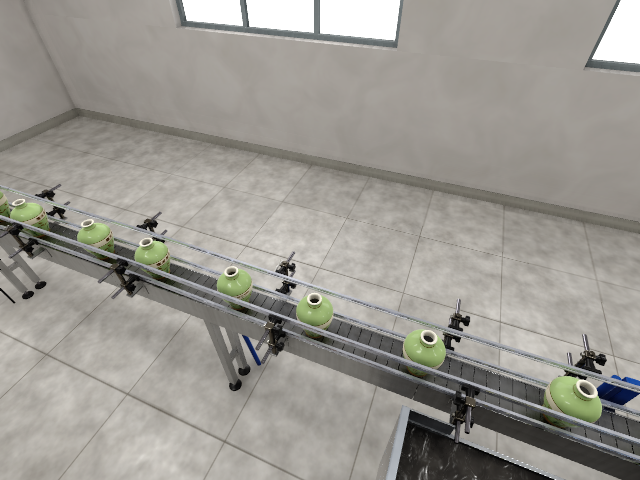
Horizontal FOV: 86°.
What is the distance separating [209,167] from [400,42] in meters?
2.059

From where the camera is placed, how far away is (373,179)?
3272 millimetres

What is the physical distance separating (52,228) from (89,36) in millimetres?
2963

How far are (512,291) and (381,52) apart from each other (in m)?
1.948

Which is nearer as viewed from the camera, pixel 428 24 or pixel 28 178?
pixel 428 24

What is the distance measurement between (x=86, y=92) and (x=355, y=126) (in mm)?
3303

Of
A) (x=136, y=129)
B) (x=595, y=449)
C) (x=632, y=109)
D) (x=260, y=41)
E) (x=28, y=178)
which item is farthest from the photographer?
(x=136, y=129)

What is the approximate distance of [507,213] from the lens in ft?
9.482

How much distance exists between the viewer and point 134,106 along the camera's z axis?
3901 millimetres

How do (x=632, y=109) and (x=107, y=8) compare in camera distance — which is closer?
(x=632, y=109)

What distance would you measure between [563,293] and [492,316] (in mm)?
562

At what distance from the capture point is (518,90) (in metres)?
2.401

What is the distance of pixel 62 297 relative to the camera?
2.271 metres

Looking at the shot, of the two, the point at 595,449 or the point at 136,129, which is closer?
the point at 595,449

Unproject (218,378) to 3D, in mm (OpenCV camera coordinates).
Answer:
(-550, 750, 1868)

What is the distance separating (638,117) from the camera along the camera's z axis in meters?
2.245

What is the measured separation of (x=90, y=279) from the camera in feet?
7.819

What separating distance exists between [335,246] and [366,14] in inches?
68.59

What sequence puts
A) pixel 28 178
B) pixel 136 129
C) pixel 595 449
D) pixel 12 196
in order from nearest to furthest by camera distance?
pixel 595 449, pixel 12 196, pixel 28 178, pixel 136 129

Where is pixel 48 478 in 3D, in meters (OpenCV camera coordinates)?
(-1.211, 1.064, 1.538)

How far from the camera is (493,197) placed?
2.963 metres

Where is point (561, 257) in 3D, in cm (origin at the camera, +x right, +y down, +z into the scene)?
(176.2, 12.8, 251.6)

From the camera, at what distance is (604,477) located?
1531 millimetres
